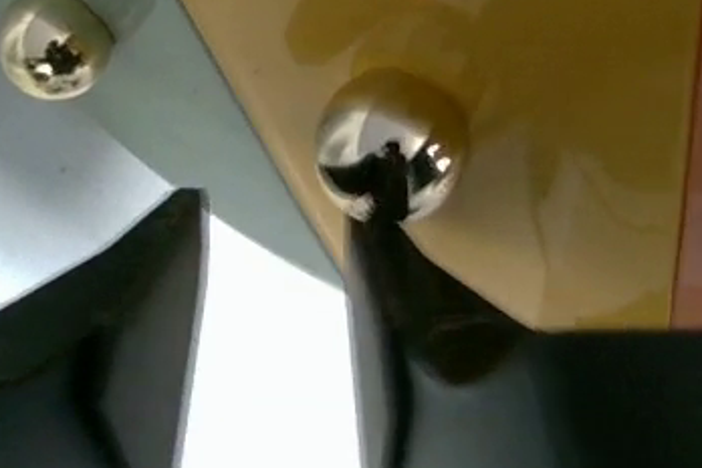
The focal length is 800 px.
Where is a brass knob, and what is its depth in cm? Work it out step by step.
Pixel: (55, 45)
Opposite edges: (2, 20), (101, 70)
Size in pixels = sqrt((101 - 2)^2 + (70 - 20)^2) = 111 px
Actual size: about 2.1 cm
Depth = focal length * actual size / size in pixels = 800 * 2.1 / 111 = 15.1 cm
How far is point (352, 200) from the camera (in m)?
0.122
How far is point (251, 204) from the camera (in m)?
0.180
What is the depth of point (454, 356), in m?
0.072
